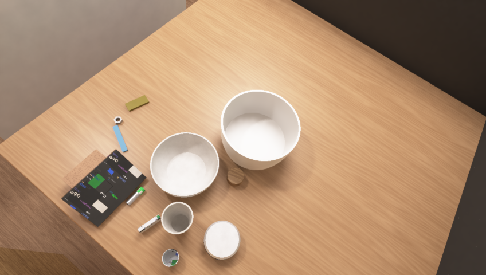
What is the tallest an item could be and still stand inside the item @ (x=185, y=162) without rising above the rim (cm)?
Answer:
5.7 cm
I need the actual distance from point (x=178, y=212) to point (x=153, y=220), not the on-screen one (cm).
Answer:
5.9 cm
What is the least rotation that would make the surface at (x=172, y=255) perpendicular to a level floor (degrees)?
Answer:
89 deg
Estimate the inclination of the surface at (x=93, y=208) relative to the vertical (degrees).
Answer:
56 deg
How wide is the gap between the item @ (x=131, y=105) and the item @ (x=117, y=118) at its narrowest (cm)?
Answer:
2.9 cm
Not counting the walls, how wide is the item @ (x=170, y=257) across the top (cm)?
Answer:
3.4 cm
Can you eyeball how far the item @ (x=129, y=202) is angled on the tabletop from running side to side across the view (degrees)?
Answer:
53 deg
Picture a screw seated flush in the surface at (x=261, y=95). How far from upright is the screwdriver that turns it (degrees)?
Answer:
88 deg
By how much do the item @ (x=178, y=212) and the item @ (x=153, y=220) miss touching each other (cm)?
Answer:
1.8 cm
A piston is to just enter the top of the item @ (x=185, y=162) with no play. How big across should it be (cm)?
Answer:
16.0 cm
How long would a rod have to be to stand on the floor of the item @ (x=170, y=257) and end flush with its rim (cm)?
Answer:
2.4 cm
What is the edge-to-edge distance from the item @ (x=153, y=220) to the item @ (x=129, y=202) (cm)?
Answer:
6.2 cm
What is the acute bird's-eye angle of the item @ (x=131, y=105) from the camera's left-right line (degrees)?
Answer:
35 deg
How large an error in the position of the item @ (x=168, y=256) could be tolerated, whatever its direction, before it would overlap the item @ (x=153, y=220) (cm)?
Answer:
7.1 cm
